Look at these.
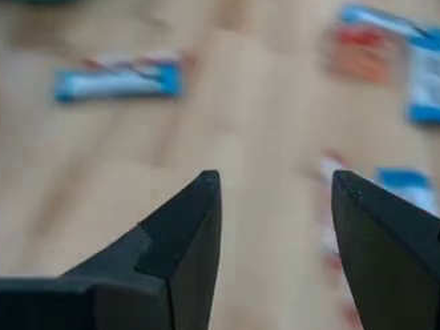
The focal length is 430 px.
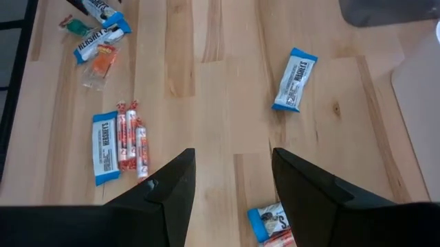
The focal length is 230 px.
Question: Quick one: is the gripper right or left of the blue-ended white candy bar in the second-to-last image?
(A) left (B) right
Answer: B

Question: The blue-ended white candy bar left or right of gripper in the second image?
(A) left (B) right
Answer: B

